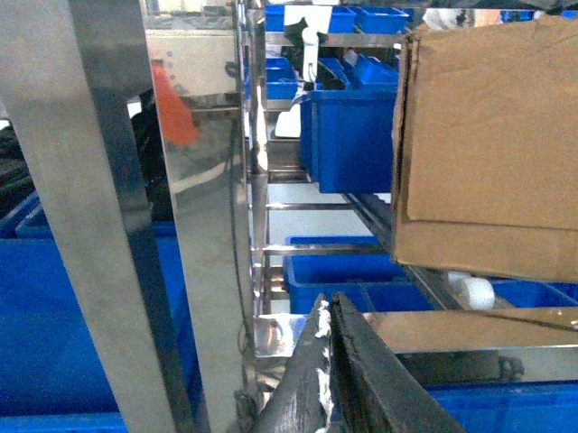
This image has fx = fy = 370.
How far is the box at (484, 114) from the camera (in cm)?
31.0
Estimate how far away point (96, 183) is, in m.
0.17
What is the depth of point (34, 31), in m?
0.14
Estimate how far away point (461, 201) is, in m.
0.31
